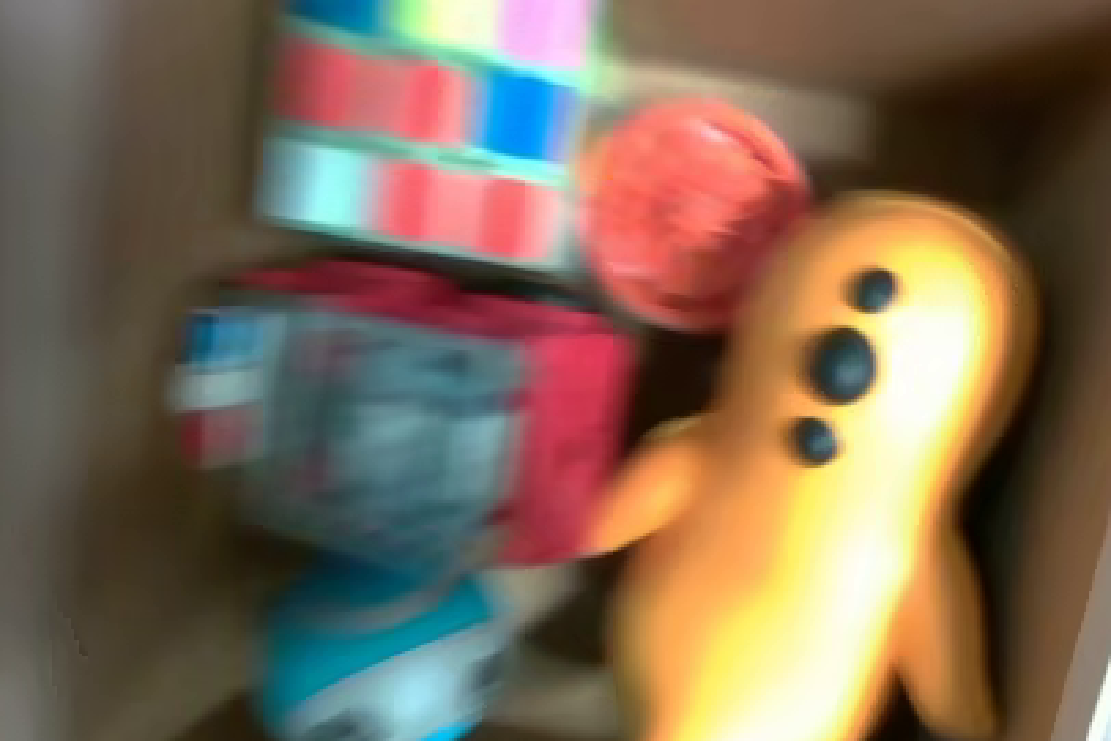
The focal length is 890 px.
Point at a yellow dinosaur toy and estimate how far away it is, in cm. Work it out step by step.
Location: (797, 589)
Endpoints: (595, 523), (968, 561)
Span in the image = sqrt((968 - 595)^2 + (561 - 523)^2) = 375 px
Real span: about 7.7 cm
Depth = focal length * real span / span in the image = 890 * 7.7 / 375 = 18.3 cm
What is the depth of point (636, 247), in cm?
19.2
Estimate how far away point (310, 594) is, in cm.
20.6
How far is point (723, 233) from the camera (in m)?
0.192
